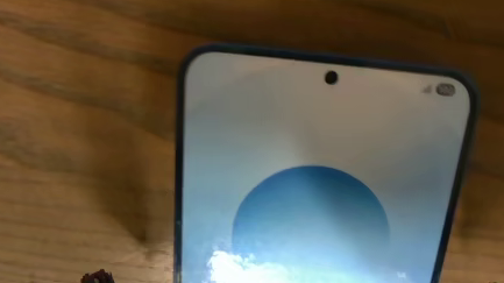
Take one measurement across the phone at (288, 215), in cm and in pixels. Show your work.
Physical size ~ 7.5 cm
Opposite edges: (176, 213), (451, 219)
Apparent size = sqrt((451 - 176)**2 + (219 - 213)**2) = 275 px
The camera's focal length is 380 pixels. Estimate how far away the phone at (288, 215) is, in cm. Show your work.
Distance = focal length * physical size / apparent size = 380 * 7.5 / 275 = 10.4 cm
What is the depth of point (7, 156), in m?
0.105
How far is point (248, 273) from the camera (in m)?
0.106
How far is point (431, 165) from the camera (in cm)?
10.0
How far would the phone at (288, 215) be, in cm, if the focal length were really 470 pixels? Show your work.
Distance = focal length * physical size / apparent size = 470 * 7.5 / 275 = 12.8 cm
